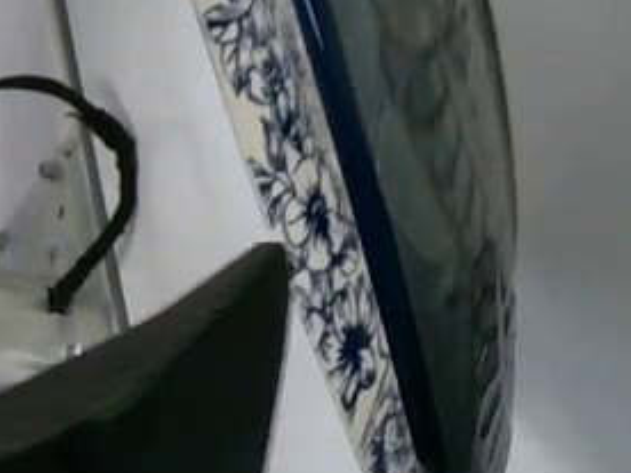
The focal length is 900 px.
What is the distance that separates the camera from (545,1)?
27.5 centimetres

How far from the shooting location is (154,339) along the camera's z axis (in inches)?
4.25

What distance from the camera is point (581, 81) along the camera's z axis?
0.850 feet

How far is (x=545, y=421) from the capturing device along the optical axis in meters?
0.25

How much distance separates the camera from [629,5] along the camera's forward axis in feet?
0.82

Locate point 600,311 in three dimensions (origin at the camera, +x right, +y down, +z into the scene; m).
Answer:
(0.078, 0.021, 0.243)

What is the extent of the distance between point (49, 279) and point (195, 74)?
0.12m

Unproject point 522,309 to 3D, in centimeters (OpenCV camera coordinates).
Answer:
(6.1, 2.2, 26.5)

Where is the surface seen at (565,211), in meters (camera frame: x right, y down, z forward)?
(0.073, -0.007, 0.256)

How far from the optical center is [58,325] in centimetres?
45.8

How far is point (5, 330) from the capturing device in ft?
1.45

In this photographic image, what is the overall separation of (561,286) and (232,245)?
0.548ft

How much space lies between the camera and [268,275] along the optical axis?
138 millimetres

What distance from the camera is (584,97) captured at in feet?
0.84
